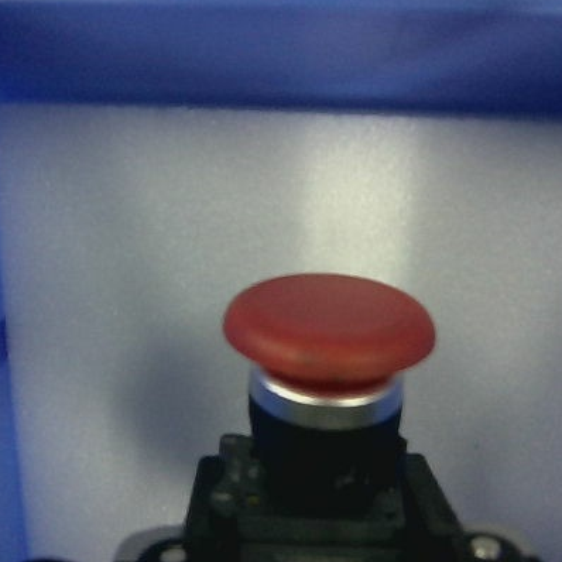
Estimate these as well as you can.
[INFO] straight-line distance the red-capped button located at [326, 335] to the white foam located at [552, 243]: 7 cm
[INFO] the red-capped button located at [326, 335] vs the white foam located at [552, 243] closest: the red-capped button
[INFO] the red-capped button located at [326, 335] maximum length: 4 cm
